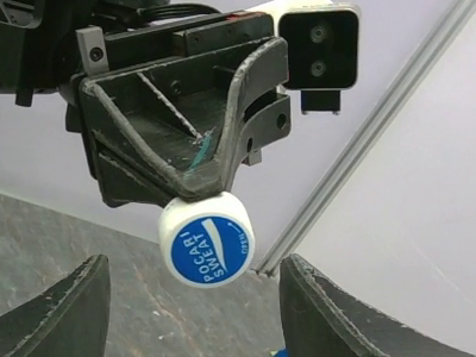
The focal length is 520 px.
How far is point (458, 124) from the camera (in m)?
0.81
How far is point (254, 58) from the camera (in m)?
0.23
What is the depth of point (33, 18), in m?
0.30
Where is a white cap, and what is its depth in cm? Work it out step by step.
Position in the image: (207, 235)
Edge pixels: (161, 248), (253, 235)
Size in the image = sqrt((253 - 161)^2 + (248 - 235)^2) = 93 px
Physical size ≈ 2.8 cm
Depth = focal length * physical size / size in the image = 520 * 2.8 / 93 = 15.7 cm
